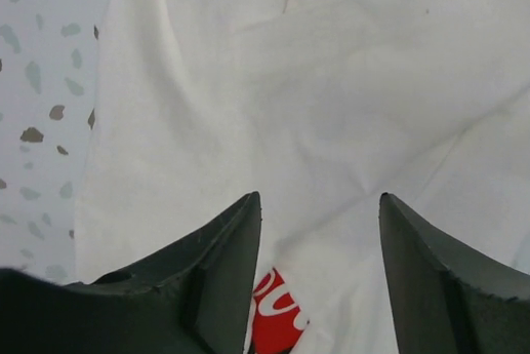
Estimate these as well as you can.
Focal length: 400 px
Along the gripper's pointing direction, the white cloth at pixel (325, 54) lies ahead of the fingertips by 9cm.
